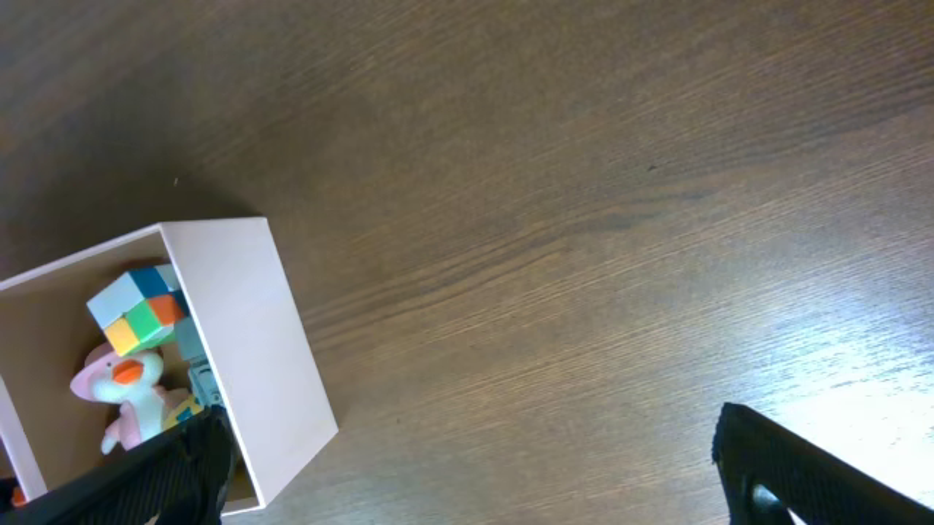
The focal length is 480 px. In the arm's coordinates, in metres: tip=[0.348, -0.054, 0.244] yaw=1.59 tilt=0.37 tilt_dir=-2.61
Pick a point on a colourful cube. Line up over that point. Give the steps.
Colourful cube: at (137, 306)
Spot straight below the gripper: (530, 274)
Gap right in the picture ≈ -0.288 m
Gap up in the picture ≈ -0.027 m
Picture right, in the arm's axes = (cos(yaw), sin(yaw)) = (cos(1.59), sin(1.59)) = (-0.019, 1.000)
Picture up, in the arm's axes = (-sin(yaw), cos(yaw)) = (-1.000, -0.019)
Move = gap right · picture right + gap up · picture up = -0.288 · (-0.019, 1.000) + (-0.027) · (-1.000, -0.019) = (0.032, -0.287) m
Target = tip + move = (0.348, -0.054) + (0.032, -0.287) = (0.380, -0.341) m
Distance to move = √(0.032² + (-0.287)²) = 0.289 m
Lined up to begin with (within 0.02 m)? 0.289 ≥ 0.02, so no
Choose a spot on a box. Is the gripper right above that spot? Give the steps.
Box: at (222, 254)
Spot straight below the gripper: (530, 274)
Gap right in the picture ≈ -0.215 m
Gap up in the picture ≈ 0.014 m
Picture right, in the arm's axes = (cos(yaw), sin(yaw)) = (cos(1.59), sin(1.59)) = (-0.019, 1.000)
Picture up, in the arm's axes = (-sin(yaw), cos(yaw)) = (-1.000, -0.019)
Move = gap right · picture right + gap up · picture up = -0.215 · (-0.019, 1.000) + 0.014 · (-1.000, -0.019) = (-0.010, -0.215) m
Target = tip + move = (0.348, -0.054) + (-0.010, -0.215) = (0.338, -0.269) m
Distance to move = √((-0.010)² + (-0.215)²) = 0.215 m
Lined up (within 0.02 m)? 0.215 ≥ 0.02, so no
